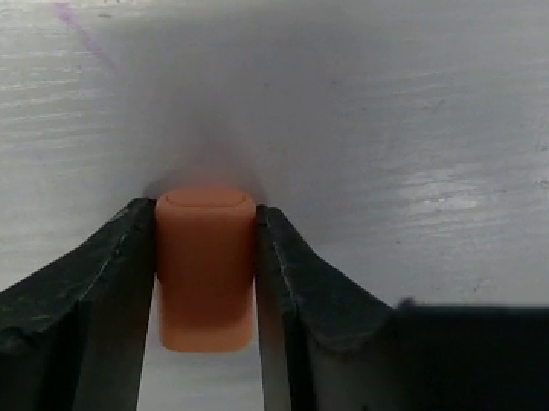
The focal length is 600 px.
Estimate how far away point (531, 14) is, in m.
0.139
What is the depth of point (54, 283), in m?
0.092
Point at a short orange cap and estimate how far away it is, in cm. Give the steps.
Pixel: (205, 267)
Opposite edges: (205, 186), (205, 352)
Apparent size = 352 - 186 = 166 px
True size ≈ 4.0 cm
Distance from the camera = focal length · true size / apparent size = 600 · 4.0 / 166 = 14.5 cm
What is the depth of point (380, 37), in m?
0.140
